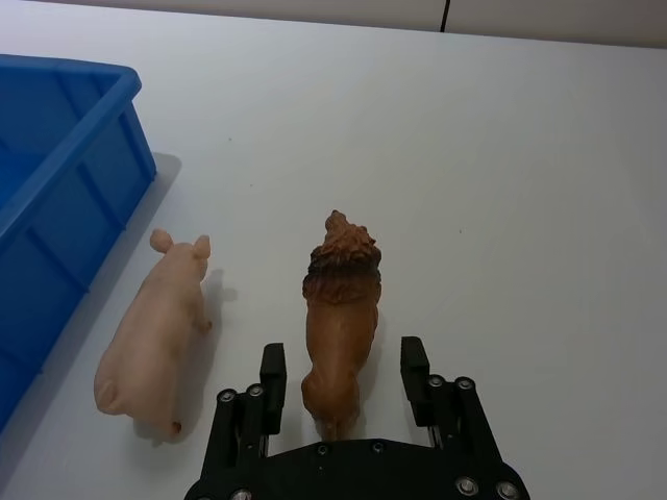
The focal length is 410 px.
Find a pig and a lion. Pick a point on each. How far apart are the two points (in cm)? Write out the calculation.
Pig: pixel (156, 334), depth ≈ 16.5 cm
Lion: pixel (343, 323), depth ≈ 16.4 cm
Difference in the image plane ≈ 7.5 cm
Depth difference = 16.5 − 16.4 = 0.1 cm
Distance = √(difference in the image plane² + depth difference²) = √(7.5² + 0.1²) = 7.5 cm
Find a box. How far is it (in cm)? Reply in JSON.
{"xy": [64, 198], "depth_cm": 20.0}
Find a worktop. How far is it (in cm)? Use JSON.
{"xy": [520, 208], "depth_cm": 27.7}
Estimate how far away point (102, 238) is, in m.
0.239
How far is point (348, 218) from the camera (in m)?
0.271
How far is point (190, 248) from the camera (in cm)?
19.9
